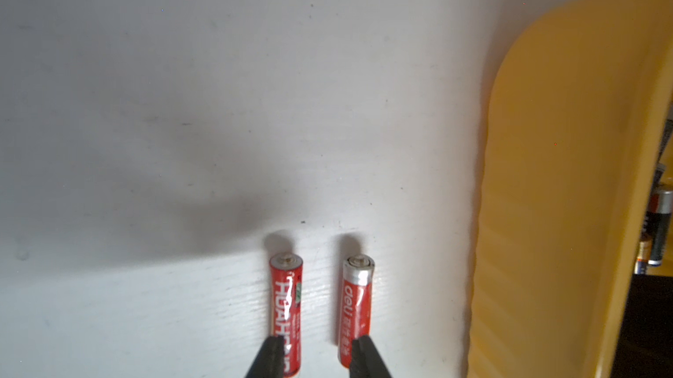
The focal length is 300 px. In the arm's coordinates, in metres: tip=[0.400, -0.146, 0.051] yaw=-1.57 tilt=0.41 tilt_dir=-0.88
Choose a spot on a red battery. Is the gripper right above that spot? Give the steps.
Red battery: at (287, 265)
Going straight down, the gripper lands at: (302, 304)
Gap right in the picture ≈ -0.005 m
Gap up in the picture ≈ 0.015 m
Picture right, in the arm's axes = (cos(yaw), sin(yaw)) = (cos(-1.57), sin(-1.57)) = (0.001, -1.000)
Picture up, in the arm's axes = (-sin(yaw), cos(yaw)) = (1.000, 0.001)
Move = gap right × picture right + gap up × picture up = -0.005 × (0.001, -1.000) + 0.015 × (1.000, 0.001) = (0.015, 0.005) m
New position = tip + move = (0.400, -0.146) + (0.015, 0.005) = (0.415, -0.141) m
Distance to move = √(0.015² + 0.005²) = 0.016 m
Lined up (within 0.02 m)? 0.016 < 0.02, so yes
